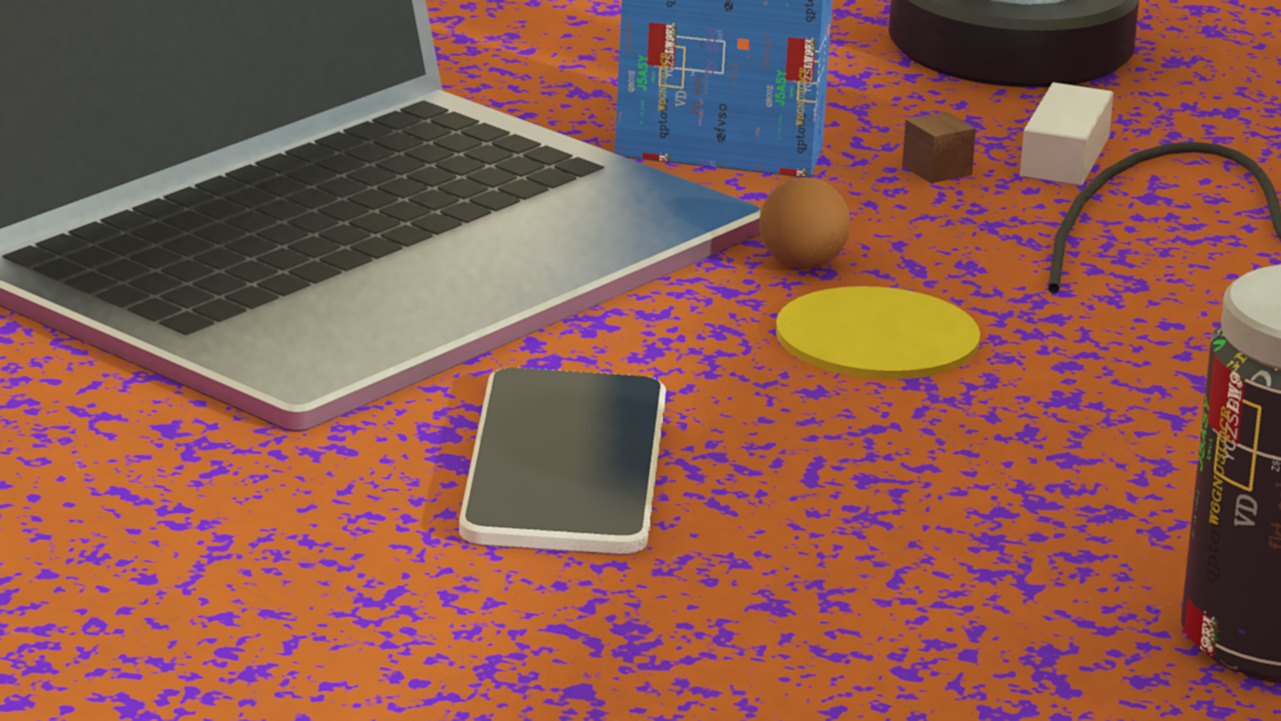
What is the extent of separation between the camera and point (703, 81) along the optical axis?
209.4cm

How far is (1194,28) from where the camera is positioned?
230.8 cm

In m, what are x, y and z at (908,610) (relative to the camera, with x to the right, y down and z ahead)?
(0.100, 0.094, 1.721)

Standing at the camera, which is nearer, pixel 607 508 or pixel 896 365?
pixel 607 508

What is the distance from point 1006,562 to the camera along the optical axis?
5.778 feet

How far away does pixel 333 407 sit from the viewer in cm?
184.3

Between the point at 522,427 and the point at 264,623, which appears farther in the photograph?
the point at 522,427

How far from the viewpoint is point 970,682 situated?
1672mm

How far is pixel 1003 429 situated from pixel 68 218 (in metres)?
0.42

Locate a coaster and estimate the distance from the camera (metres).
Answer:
(877, 332), 1.941 metres

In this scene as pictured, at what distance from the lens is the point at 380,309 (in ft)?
6.30

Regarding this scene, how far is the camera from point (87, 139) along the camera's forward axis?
78.36 inches

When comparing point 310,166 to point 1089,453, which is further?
point 310,166

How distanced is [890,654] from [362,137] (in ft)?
1.65

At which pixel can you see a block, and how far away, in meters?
(939, 147), 2.100 meters

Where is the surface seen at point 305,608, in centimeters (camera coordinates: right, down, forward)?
(-12.4, 9.2, 170.0)

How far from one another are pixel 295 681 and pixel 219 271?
1.115ft

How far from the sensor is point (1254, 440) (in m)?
1.64

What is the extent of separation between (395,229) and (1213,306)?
35.7 cm
